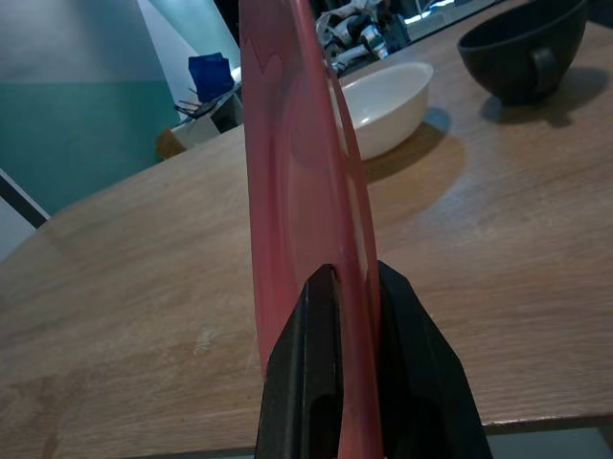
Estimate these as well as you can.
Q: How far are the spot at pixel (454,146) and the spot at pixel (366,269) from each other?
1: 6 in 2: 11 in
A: 2
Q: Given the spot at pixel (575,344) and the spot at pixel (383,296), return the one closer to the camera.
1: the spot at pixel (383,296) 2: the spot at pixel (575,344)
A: 1
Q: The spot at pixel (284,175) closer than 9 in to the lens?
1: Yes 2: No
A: 1
